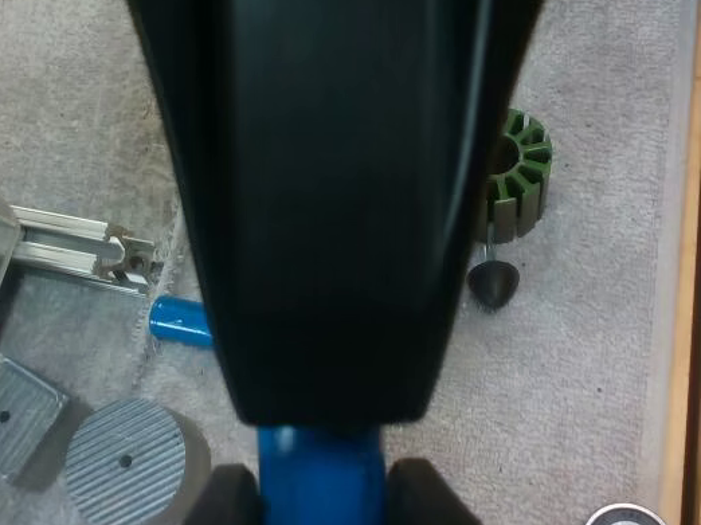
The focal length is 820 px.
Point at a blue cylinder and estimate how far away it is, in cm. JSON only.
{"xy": [318, 473], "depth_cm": 8.7}
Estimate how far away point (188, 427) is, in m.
0.33
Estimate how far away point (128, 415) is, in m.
0.32
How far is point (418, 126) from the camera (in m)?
0.07
